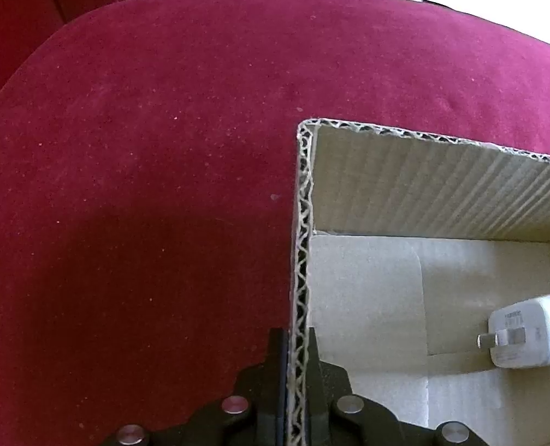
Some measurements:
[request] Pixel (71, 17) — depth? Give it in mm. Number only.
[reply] 331
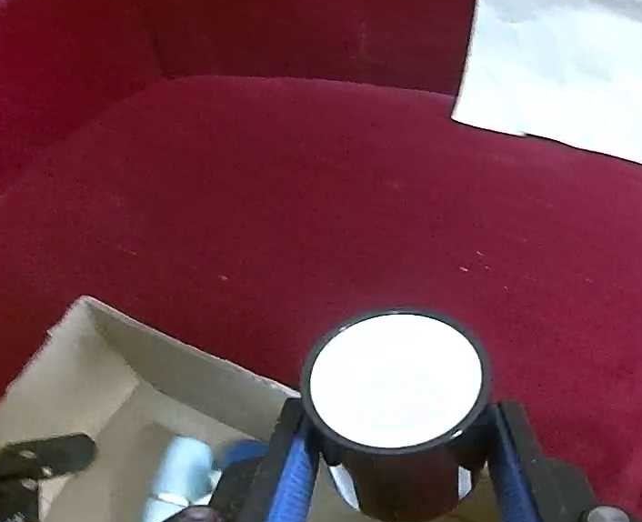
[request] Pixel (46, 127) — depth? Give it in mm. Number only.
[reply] 517
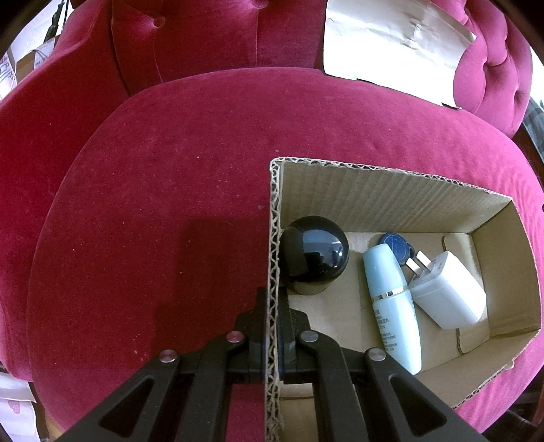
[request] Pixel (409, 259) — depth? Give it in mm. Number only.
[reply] 124
